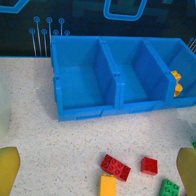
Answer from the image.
Is the blue bin at pixel column 87, row 111 sitting left or right of the fingertips?
A. left B. right
Answer: A
how much further does the gripper need to advance to be level with the blue bin at pixel column 87, row 111
A. 10 inches B. 6 inches C. 4 inches D. 3 inches
Answer: A
